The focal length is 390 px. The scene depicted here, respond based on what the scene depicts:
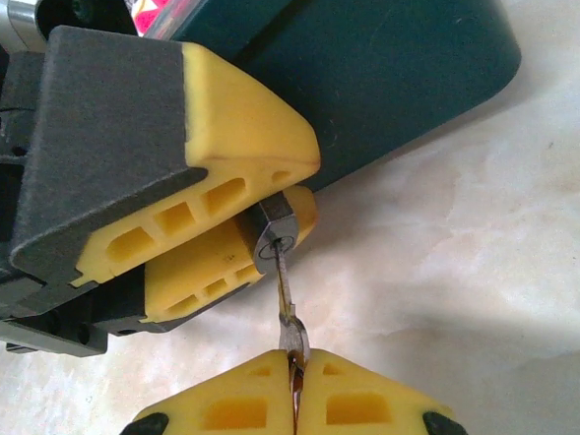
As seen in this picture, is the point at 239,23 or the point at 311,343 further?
the point at 311,343

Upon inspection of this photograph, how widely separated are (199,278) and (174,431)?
58 mm

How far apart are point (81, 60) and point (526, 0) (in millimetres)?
153

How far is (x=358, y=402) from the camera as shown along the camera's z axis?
2.79 inches

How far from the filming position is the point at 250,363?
0.082 meters

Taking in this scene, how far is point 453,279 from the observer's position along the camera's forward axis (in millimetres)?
110

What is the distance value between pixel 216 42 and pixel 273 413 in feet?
0.282

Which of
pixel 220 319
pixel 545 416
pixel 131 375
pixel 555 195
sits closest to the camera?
pixel 545 416

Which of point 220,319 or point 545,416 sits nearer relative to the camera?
point 545,416

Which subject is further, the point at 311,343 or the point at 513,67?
the point at 311,343

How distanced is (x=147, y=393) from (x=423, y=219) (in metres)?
0.152

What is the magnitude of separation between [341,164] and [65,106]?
0.088 m

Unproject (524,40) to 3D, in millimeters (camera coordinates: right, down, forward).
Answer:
(82, -62, 136)

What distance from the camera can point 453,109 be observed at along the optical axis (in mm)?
120

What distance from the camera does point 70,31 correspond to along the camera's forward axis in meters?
0.090

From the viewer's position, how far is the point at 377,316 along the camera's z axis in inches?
4.78

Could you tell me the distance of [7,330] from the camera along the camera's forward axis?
0.094 m

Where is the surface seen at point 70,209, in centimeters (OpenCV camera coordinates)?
(-4.0, -0.2, 7.0)

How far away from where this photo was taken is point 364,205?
0.149 m

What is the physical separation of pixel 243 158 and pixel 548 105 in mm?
97

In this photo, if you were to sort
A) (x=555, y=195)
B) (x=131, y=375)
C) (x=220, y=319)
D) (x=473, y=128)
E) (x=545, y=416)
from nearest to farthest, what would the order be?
1. (x=545, y=416)
2. (x=555, y=195)
3. (x=473, y=128)
4. (x=220, y=319)
5. (x=131, y=375)

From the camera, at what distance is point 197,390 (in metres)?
0.071

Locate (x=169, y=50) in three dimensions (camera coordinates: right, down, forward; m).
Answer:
(-0.027, -0.038, 0.088)
